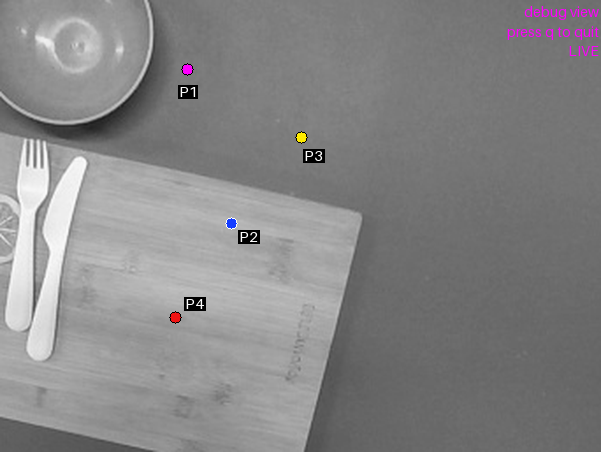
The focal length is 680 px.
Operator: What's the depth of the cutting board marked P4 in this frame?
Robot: 55.7cm
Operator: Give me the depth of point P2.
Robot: 55.7cm
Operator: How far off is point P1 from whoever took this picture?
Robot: 55.8cm
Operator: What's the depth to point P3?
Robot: 57.2cm
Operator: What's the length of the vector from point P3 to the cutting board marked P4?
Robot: 18.2cm
